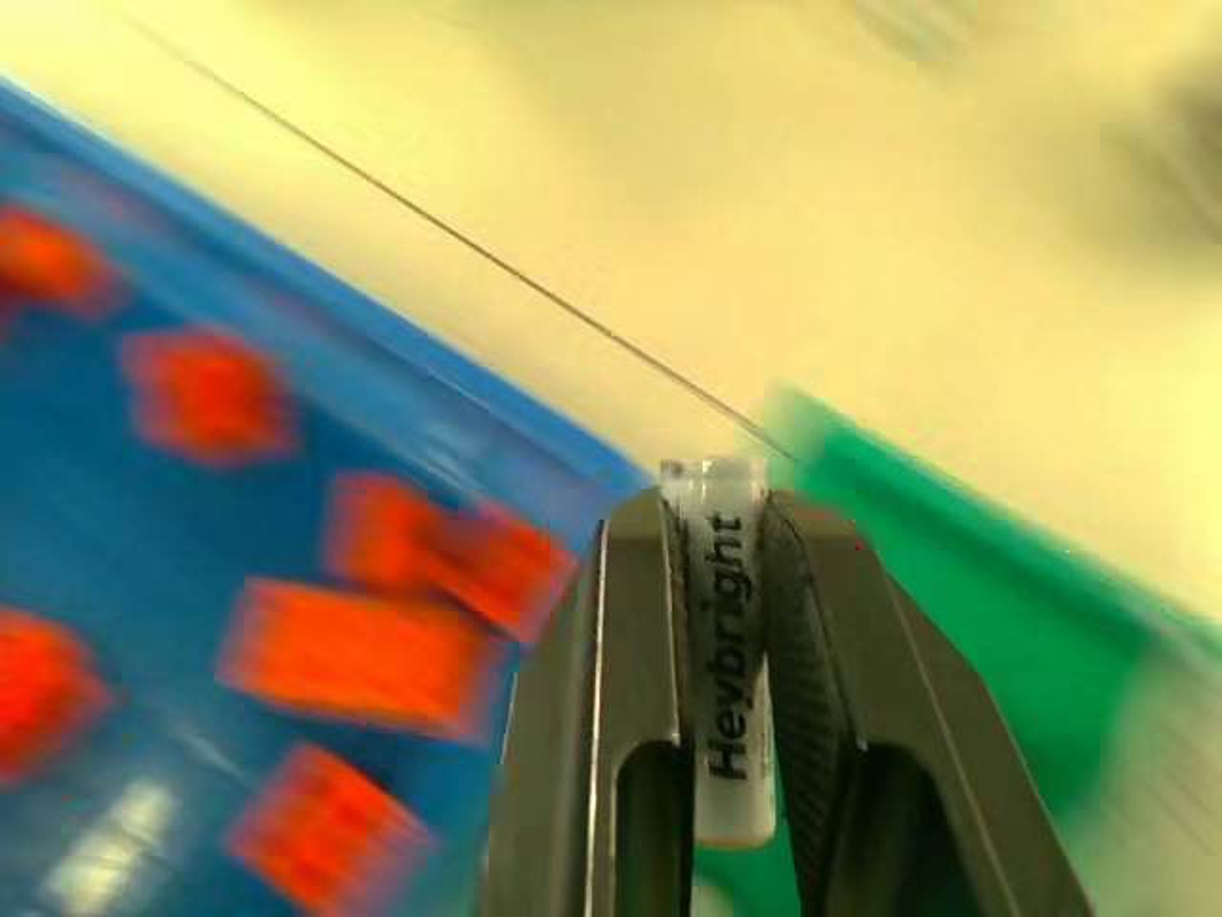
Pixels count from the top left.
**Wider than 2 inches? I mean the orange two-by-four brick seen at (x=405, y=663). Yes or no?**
no

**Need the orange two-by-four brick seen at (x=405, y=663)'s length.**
Approximately 3.0 inches.

